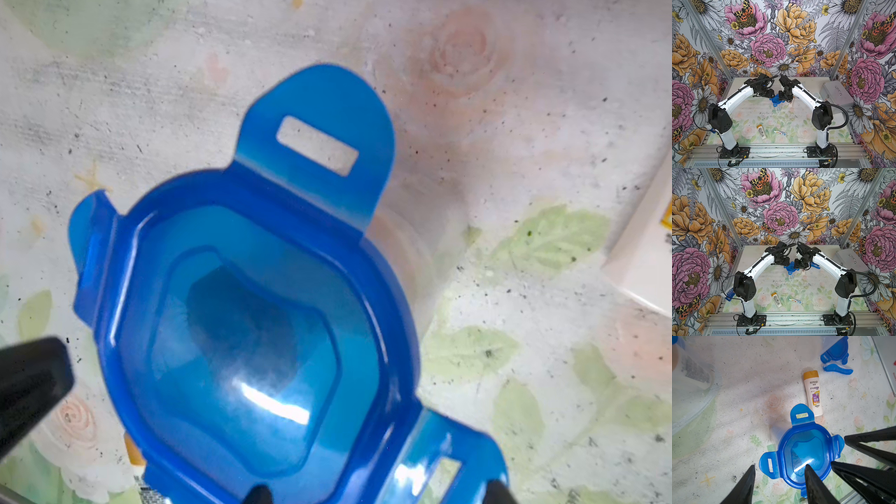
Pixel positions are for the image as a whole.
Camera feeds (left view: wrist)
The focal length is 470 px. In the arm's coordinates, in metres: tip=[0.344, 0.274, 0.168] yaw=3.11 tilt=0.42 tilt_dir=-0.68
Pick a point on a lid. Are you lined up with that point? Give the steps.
Lid: pixel (261, 320)
Spot straight below the gripper: (391, 471)
Offset right in the image ≈ -0.030 m
Offset up in the image ≈ 0.029 m
Image right, in the arm's axes = (cos(yaw), sin(yaw)) = (cos(3.11), sin(3.11)) = (-1.000, 0.032)
Image up, in the arm's axes = (-sin(yaw), cos(yaw)) = (-0.032, -1.000)
Move = offset right * image right + offset up * image up = -0.030 * (-1.000, 0.032) + 0.029 * (-0.032, -1.000) = (0.029, -0.030) m
Target = tip + move = (0.344, 0.274) + (0.029, -0.030) = (0.373, 0.244) m
Distance to move = sqrt(0.029^2 + (-0.030)^2) = 0.042 m
Lined up (within 0.02 m)? 0.042 >= 0.02, so no
